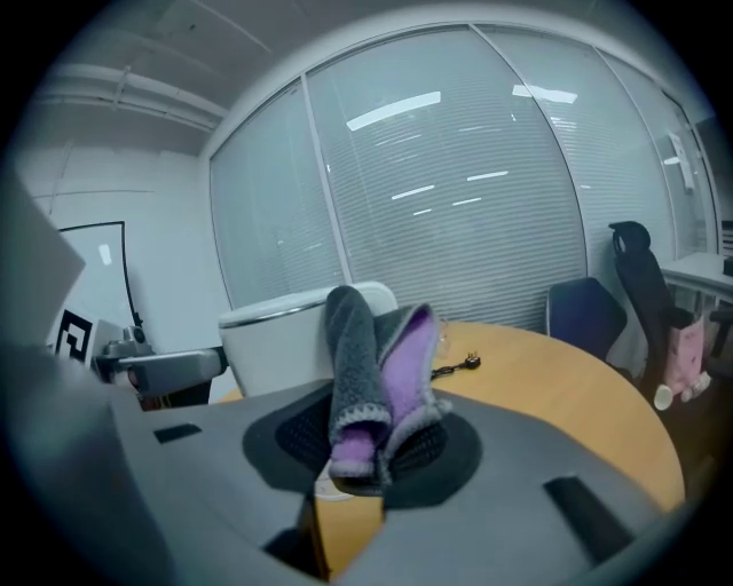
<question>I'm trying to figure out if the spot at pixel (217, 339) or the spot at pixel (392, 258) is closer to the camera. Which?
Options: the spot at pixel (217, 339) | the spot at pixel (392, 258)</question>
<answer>the spot at pixel (392, 258)</answer>
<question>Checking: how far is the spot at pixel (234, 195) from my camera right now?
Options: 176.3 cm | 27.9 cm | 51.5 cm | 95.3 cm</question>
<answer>95.3 cm</answer>
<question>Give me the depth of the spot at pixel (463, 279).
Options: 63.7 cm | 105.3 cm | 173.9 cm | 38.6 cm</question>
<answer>63.7 cm</answer>
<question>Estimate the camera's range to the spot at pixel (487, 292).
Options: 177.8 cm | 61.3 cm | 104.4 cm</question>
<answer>61.3 cm</answer>
